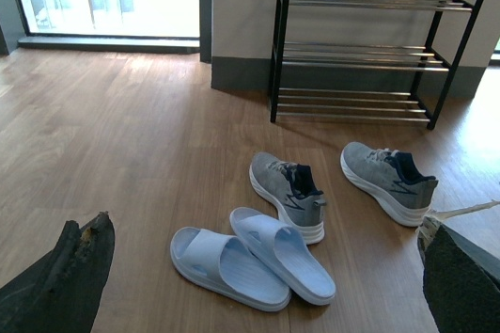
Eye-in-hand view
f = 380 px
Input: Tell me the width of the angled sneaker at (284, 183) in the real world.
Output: 0.097 metres
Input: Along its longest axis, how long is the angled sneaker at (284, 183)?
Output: 0.221 metres
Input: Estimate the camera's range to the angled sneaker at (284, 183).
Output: 0.780 metres
